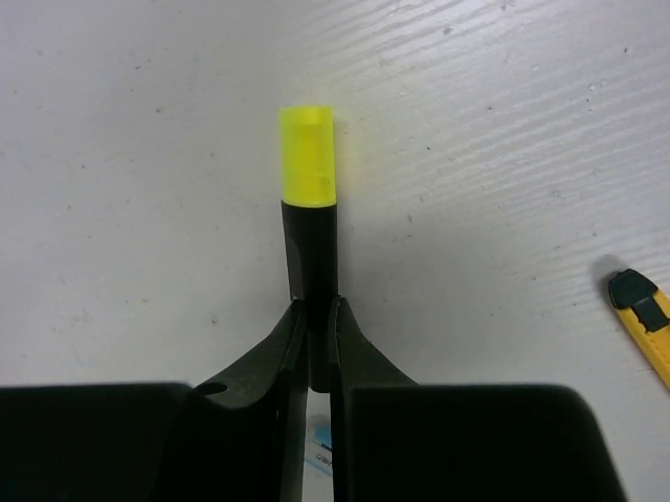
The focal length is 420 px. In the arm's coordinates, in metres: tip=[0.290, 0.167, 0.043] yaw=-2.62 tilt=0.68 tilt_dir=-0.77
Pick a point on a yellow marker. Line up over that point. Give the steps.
Yellow marker: at (306, 126)
Going straight down, the gripper lands at: (335, 291)
Gap right in the image ≈ -0.004 m
Gap up in the image ≈ 0.063 m
Image right, in the arm's axes = (cos(yaw), sin(yaw)) = (cos(-2.62), sin(-2.62)) = (-0.867, -0.498)
Image up, in the arm's axes = (-sin(yaw), cos(yaw)) = (0.498, -0.867)
Move = gap right × image right + gap up × image up = -0.004 × (-0.867, -0.498) + 0.063 × (0.498, -0.867) = (0.035, -0.053) m
Goal = tip + move = (0.290, 0.167) + (0.035, -0.053) = (0.325, 0.114) m
Distance to move = √(0.035² + (-0.053)²) = 0.064 m
Lined up before the move (within 0.02 m)? 0.064 ≥ 0.02, so no
